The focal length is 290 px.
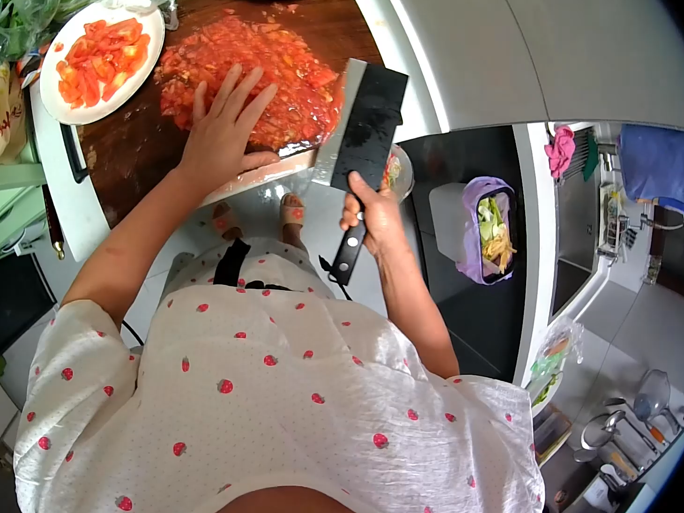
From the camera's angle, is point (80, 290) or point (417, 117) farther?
point (417, 117)

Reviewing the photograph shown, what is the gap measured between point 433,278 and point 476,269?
0.59 metres

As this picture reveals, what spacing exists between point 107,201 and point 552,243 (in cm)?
94.4

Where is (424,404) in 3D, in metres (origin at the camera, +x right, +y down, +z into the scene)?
(0.064, 0.107, 0.186)

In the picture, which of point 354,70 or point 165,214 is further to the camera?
point 354,70

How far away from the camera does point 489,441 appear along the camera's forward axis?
16.7cm

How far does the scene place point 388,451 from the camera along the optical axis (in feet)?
0.46

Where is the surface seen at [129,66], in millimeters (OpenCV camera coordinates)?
(-252, -238, 223)

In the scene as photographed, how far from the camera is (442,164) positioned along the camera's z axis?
1.13 m

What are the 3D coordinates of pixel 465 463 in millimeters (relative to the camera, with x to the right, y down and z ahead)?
(89, 137, 144)

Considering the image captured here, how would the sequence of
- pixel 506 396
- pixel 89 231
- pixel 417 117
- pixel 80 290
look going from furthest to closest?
1. pixel 417 117
2. pixel 89 231
3. pixel 506 396
4. pixel 80 290

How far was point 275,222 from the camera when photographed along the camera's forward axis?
44.16 inches

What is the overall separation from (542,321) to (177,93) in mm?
1013

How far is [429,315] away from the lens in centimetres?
34.7

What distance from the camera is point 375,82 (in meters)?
0.34

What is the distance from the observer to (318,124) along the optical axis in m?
0.34

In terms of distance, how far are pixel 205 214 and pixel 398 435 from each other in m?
1.08

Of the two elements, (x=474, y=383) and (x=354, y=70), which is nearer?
(x=474, y=383)

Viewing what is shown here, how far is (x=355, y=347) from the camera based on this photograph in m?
0.22

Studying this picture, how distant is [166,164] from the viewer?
0.30 m

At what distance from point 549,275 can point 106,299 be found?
0.94 m

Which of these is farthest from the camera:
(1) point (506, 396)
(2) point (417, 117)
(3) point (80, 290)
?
(2) point (417, 117)

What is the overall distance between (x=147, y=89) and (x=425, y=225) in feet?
3.69
